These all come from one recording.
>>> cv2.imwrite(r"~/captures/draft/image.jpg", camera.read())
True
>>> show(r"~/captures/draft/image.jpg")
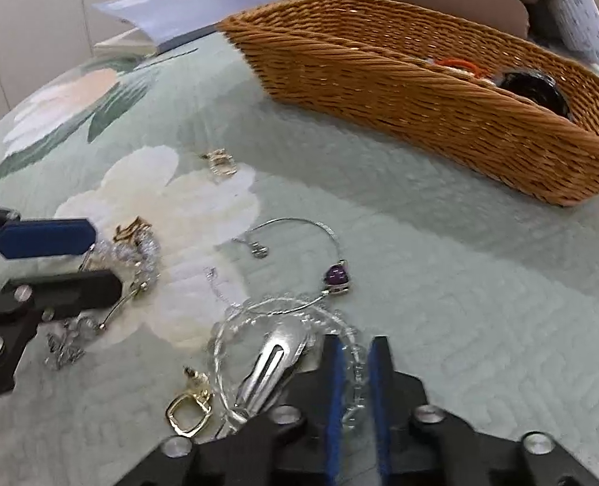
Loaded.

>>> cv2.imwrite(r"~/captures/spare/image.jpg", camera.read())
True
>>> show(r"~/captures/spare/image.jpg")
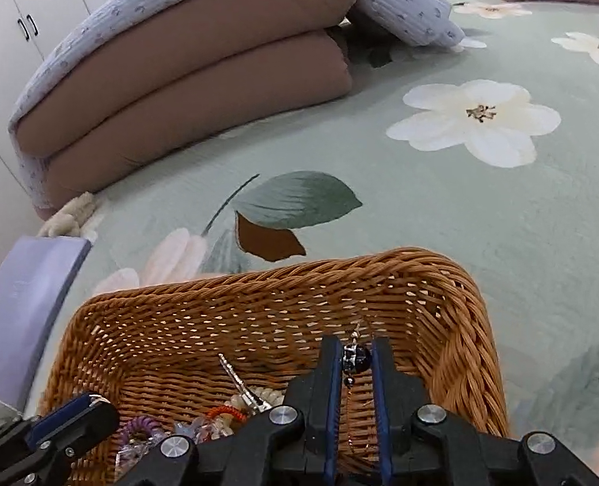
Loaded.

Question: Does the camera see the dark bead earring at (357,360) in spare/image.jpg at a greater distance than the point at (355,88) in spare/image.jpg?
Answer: no

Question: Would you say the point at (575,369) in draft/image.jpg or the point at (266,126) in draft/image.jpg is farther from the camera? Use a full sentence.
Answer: Out of the point at (575,369) in draft/image.jpg and the point at (266,126) in draft/image.jpg, the one further from the camera is the point at (266,126) in draft/image.jpg.

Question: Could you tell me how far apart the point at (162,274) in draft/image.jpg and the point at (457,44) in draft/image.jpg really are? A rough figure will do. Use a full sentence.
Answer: The actual distance between the point at (162,274) in draft/image.jpg and the point at (457,44) in draft/image.jpg is close to 30 cm.

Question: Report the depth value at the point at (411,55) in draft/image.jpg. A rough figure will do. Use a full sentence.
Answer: The depth of the point at (411,55) in draft/image.jpg is 28 cm.

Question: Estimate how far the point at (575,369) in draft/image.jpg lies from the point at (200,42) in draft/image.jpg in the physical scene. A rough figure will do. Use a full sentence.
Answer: The direct distance between the point at (200,42) in draft/image.jpg and the point at (575,369) in draft/image.jpg works out to 47 cm.

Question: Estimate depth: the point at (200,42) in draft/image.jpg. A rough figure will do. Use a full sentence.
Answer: Seen from the camera, the point at (200,42) in draft/image.jpg lies at a depth of 37 cm.

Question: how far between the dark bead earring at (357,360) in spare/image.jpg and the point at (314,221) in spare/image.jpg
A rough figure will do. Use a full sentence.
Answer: The dark bead earring at (357,360) in spare/image.jpg and the point at (314,221) in spare/image.jpg are 19 cm apart.

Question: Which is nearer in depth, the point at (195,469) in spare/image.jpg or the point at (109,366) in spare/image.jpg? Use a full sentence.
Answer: When the point at (195,469) in spare/image.jpg and the point at (109,366) in spare/image.jpg are compared by distance to the camera, the closer is the point at (195,469) in spare/image.jpg.

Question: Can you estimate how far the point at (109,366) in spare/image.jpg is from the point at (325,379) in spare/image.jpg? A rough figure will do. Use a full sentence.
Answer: The point at (325,379) in spare/image.jpg and the point at (109,366) in spare/image.jpg sit about 22 cm from each other.

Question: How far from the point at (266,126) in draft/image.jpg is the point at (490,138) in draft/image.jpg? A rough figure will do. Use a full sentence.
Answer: The segment joining the point at (490,138) in draft/image.jpg and the point at (266,126) in draft/image.jpg has a length of 14 cm.

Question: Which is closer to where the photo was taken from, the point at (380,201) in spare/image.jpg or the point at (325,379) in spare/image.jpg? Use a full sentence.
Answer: Looking at the point at (380,201) in spare/image.jpg and the point at (325,379) in spare/image.jpg, the camera sits closer to the point at (325,379) in spare/image.jpg.

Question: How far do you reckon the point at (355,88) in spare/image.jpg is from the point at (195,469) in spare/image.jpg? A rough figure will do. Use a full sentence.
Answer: distance from the point at (355,88) in spare/image.jpg to the point at (195,469) in spare/image.jpg is roughly 49 cm

